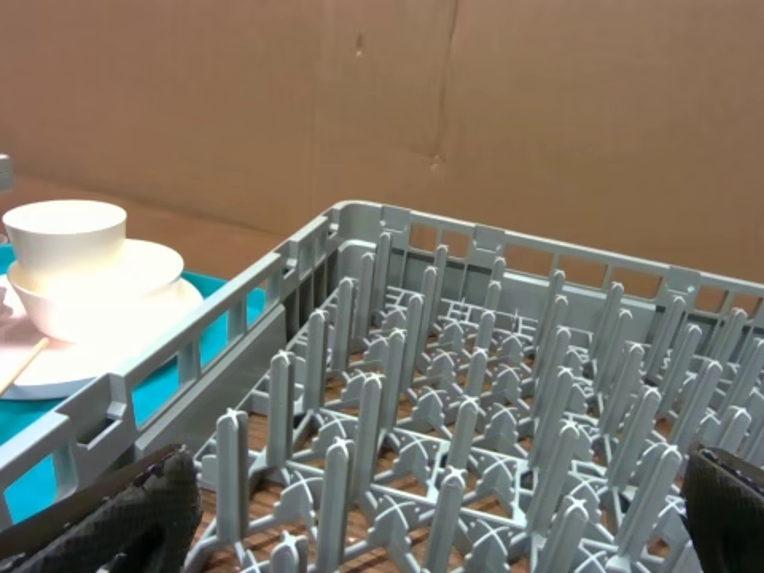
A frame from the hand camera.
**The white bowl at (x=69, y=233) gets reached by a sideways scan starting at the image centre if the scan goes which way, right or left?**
left

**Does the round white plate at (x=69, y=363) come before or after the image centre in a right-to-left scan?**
after

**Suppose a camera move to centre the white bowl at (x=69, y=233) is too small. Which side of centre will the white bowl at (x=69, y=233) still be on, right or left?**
left

